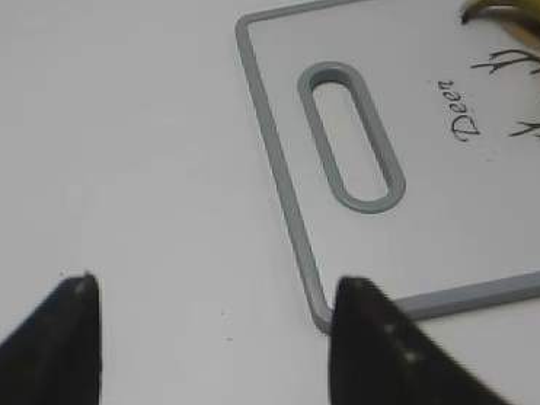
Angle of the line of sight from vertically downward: 34°
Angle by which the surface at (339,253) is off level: 0°
